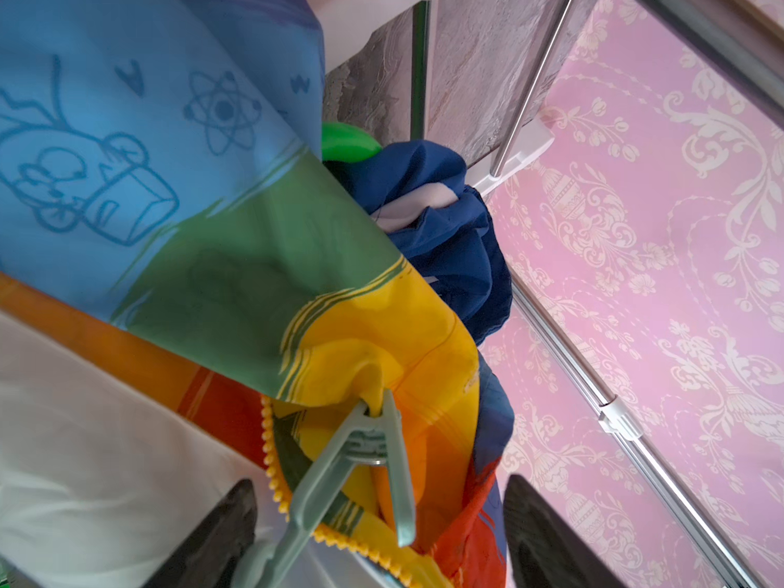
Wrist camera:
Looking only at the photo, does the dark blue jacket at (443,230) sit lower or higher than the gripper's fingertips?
Higher
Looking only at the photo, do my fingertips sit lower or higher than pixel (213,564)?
Higher
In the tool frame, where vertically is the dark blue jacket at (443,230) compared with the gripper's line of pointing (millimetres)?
Up 25 millimetres
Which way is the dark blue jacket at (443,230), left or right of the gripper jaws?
Right
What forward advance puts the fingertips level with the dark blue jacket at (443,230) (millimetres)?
143 millimetres
